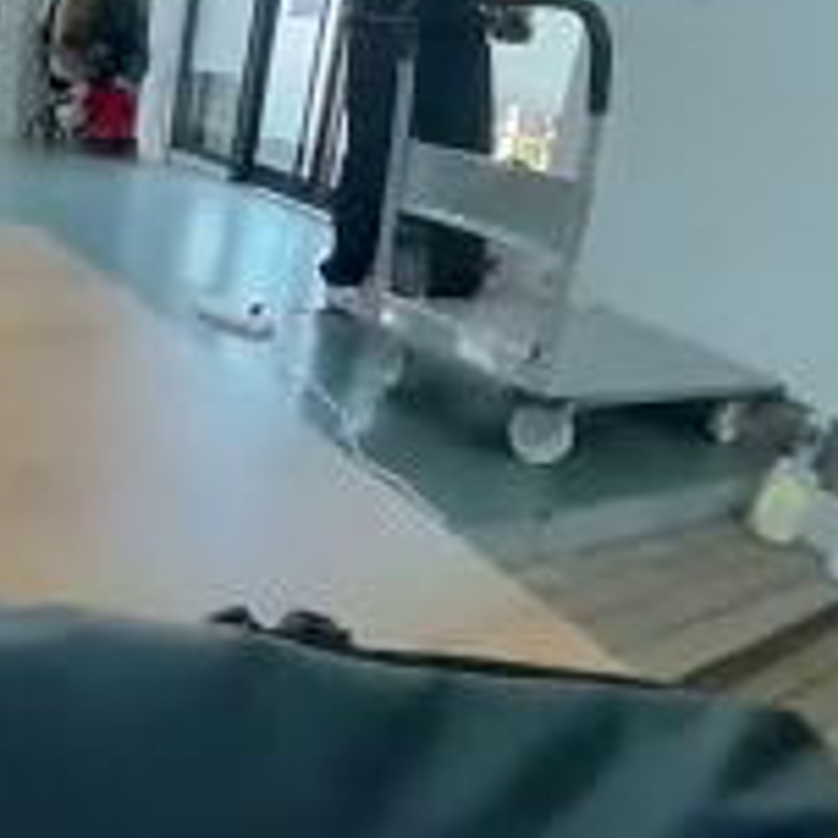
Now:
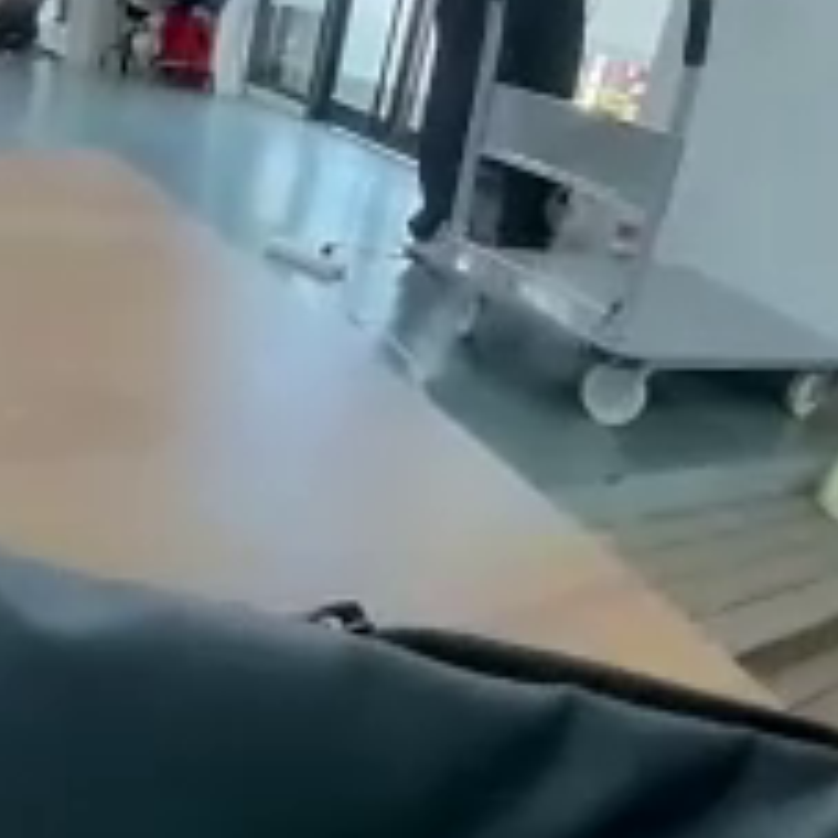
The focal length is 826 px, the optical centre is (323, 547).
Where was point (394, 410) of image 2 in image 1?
[329, 464]
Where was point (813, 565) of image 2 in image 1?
[747, 585]
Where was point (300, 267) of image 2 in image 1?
[229, 328]
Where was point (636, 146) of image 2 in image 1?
[548, 194]
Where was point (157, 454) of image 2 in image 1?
[83, 517]
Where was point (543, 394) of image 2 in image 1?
[472, 439]
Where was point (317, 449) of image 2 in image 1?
[233, 503]
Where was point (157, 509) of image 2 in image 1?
[84, 567]
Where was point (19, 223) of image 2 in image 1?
out of view
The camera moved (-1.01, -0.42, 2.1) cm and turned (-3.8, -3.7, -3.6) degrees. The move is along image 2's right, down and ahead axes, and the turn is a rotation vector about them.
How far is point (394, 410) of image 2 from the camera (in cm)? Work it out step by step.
In image 1: (329, 464)
Lens distortion: small
With the camera's turn undone = (329, 464) rotated by (3.8, 3.7, 3.6) degrees = (390, 410)
Shift in x = 390 - 394 = -4 px, too small to triangulate
Depth: about 32.8 cm
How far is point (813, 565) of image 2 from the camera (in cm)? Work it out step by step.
In image 1: (747, 585)
Lens distortion: too large to triangulate
Depth: about 152.2 cm
